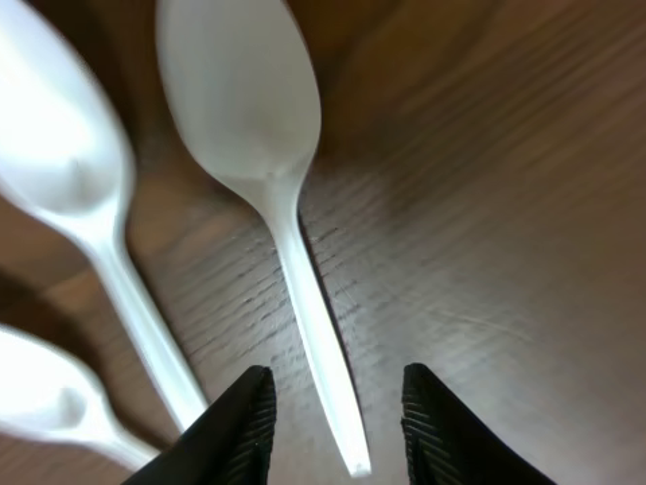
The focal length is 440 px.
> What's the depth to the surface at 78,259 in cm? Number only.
12.8
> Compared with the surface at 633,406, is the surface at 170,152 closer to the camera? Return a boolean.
true
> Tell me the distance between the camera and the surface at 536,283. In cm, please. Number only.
13.0
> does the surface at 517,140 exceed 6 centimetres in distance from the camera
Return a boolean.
true
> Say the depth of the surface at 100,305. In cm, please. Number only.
13.3
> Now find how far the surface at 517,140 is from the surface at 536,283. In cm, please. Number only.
4.4
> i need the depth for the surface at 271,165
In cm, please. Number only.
11.7
